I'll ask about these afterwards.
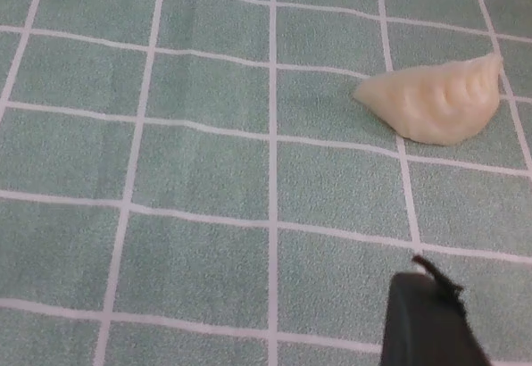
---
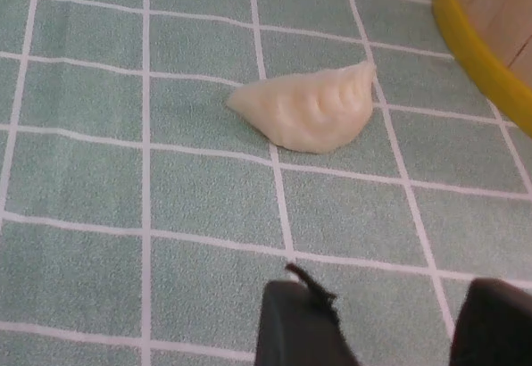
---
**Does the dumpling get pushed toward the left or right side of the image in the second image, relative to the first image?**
left

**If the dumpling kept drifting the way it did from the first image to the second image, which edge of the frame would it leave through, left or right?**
left

